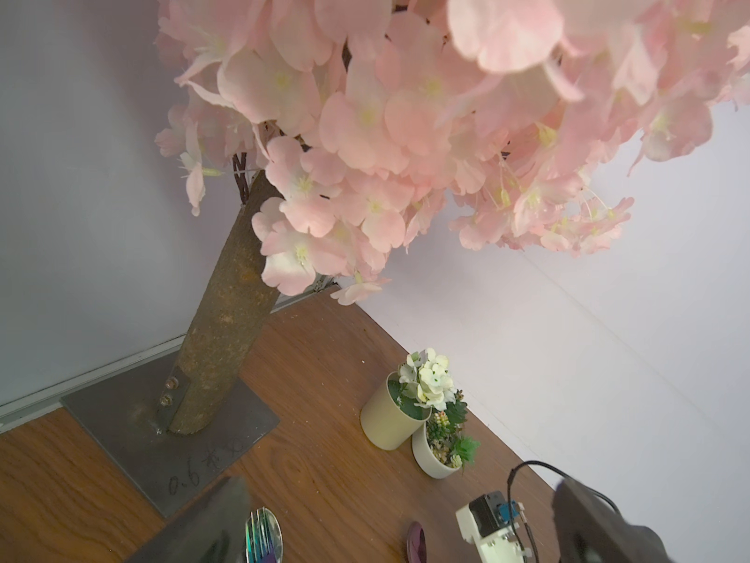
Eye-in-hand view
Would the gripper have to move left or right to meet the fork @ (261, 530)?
left
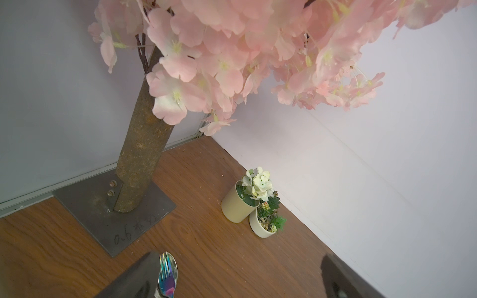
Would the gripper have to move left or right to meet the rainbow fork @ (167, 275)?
left
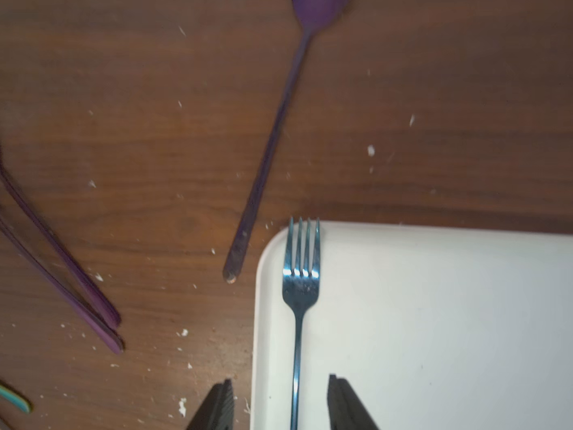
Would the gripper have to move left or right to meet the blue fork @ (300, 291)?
right
